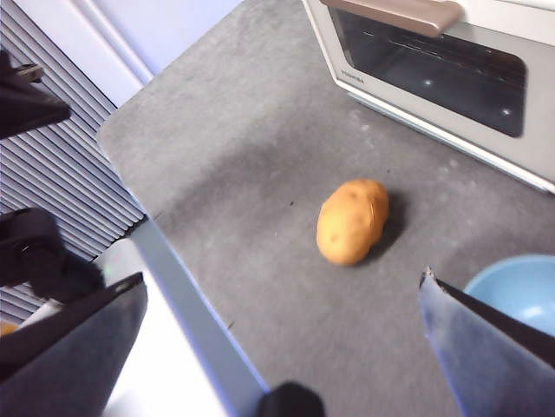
Q: Need to know if the bowl at pixel x=520, y=291 is further from the camera than the point at x=78, y=300. (yes/no)
A: No.
Q: distance the bowl at pixel x=520, y=291 and the point at x=109, y=121
A: ~75.1 cm.
Q: The potato at pixel x=352, y=221 or the point at x=485, y=335: which one is farther away from the camera?
A: The potato at pixel x=352, y=221.
Q: Camera-to-point at x=109, y=121 range?
A: ~78.2 cm.
Q: What is the distance between the camera and the point at x=284, y=155?
A: ~53.8 cm.
Q: Please verify whether the lens is less than 80 cm from the point at x=292, y=242. (yes/no)
A: Yes.
